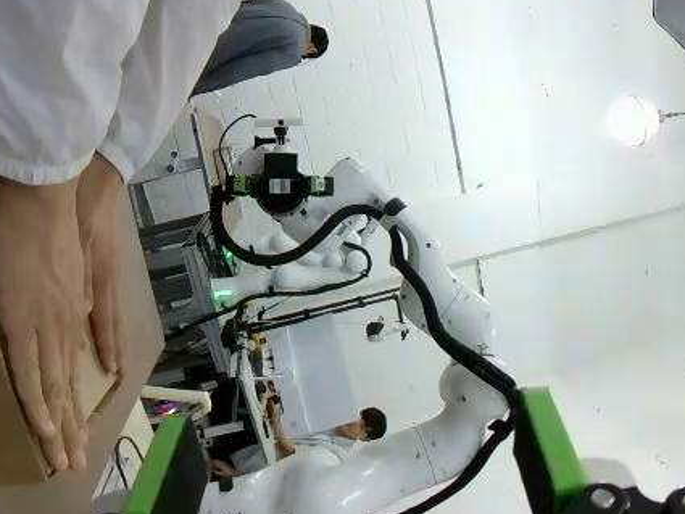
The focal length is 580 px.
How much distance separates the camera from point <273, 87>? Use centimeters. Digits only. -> 401.9
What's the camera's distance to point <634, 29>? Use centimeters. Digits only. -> 421.0
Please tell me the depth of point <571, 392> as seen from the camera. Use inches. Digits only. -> 184.3
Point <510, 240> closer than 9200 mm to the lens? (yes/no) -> yes
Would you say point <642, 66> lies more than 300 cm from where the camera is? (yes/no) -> yes
